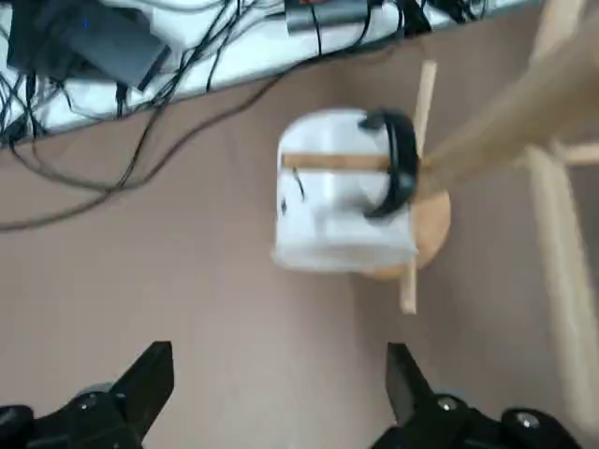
What move do the gripper fingers need, in their own frame, to reach the white mug at (x=332, y=201)? A rough figure will do.
Answer:
right: 2cm; up: 6cm; forward: 4cm
How far must the end effector travel sideways and vertically to aim directly at the wooden mug stand at (x=431, y=224)? A rough figure will do.
Answer:
right: 15cm; up: 2cm
Along the approach axis only, how far from the fingertips to the wooden mug stand at (x=431, y=224)? A rough figure will do.
Answer:
25cm
